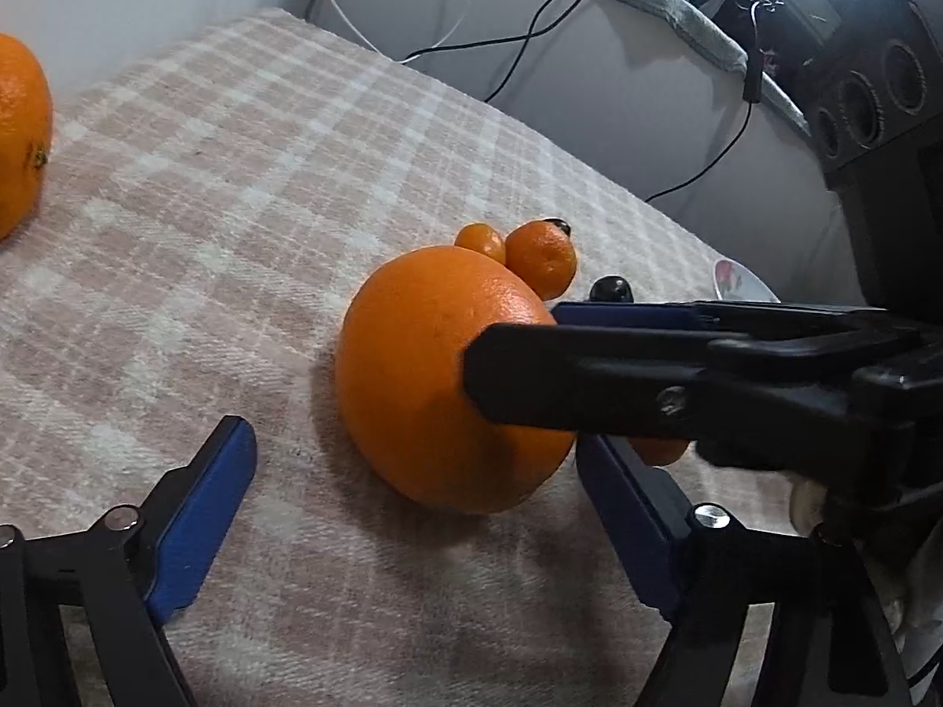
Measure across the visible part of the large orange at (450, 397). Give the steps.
True size ≈ 6.6 cm
Endpoints: (427, 249), (469, 511)
Apparent size = √((469 - 427)² + (511 - 249)²) = 265 px
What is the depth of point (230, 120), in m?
0.213
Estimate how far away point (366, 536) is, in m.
0.115
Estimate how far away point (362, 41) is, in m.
0.491
